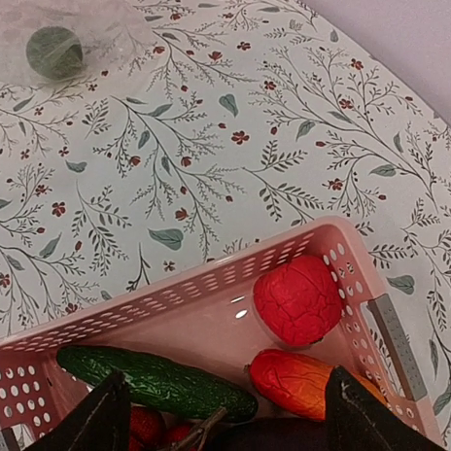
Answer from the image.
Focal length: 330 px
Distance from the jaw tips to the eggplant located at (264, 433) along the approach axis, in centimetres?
In the gripper's forward direction, the gap from the tips to the eggplant located at (264, 433) measures 4.8 cm.
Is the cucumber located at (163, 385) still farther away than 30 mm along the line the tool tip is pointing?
yes
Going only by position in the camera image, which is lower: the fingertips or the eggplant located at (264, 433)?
The eggplant located at (264, 433) is lower in the camera image.
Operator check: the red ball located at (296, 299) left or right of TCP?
To reach the red ball located at (296, 299), the hand has to go right.
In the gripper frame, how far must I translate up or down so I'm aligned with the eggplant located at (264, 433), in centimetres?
The up/down offset of the eggplant located at (264, 433) from the tool axis, in the gripper's own frame, is 13.0 cm down.
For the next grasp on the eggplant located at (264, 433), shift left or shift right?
To grasp the eggplant located at (264, 433), the jaws have to slide right.
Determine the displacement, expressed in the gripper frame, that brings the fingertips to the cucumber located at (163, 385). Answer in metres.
Using the gripper's own axes, the move from the fingertips to the cucumber located at (163, 385) is 0.044 m to the left, 0.118 m down and 0.083 m forward.
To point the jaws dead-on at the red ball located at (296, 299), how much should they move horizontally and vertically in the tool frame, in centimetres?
The alignment correction needed for the red ball located at (296, 299) in the gripper's frame is 5.0 cm to the right and 5.7 cm down.
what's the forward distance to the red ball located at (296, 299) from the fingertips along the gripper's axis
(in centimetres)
Only counting the approach direction, the red ball located at (296, 299) is forward of the fingertip plane by 10.9 cm.
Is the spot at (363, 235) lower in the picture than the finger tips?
No.
